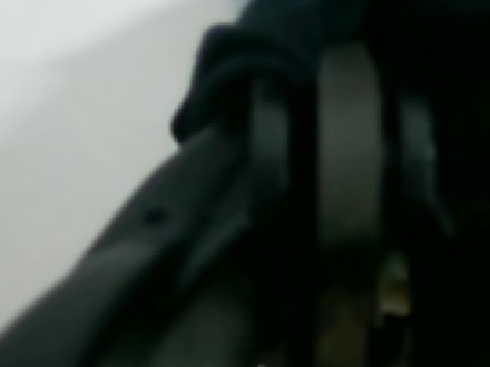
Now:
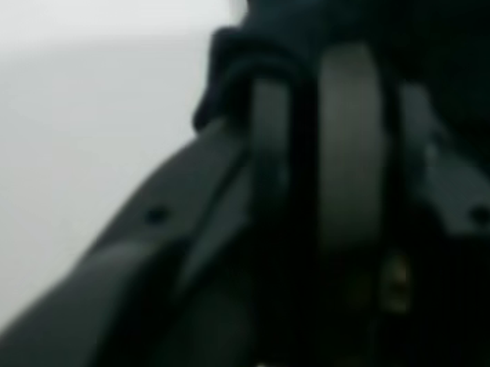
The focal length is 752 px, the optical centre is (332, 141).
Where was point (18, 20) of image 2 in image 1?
out of view
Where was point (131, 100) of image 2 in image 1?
out of view
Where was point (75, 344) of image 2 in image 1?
on the gripper
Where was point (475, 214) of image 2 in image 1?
on the gripper
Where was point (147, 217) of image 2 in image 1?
on the gripper
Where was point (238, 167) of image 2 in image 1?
on the gripper
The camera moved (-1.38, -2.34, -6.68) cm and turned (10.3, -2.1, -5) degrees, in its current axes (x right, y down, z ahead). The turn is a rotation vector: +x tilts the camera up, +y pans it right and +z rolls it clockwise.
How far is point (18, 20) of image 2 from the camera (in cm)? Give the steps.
Same point in image 1: out of view, so can't triangulate
Depth: about 22.0 cm
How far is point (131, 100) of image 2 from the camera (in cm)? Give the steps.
Same point in image 1: out of view, so can't triangulate
Depth: about 21.2 cm
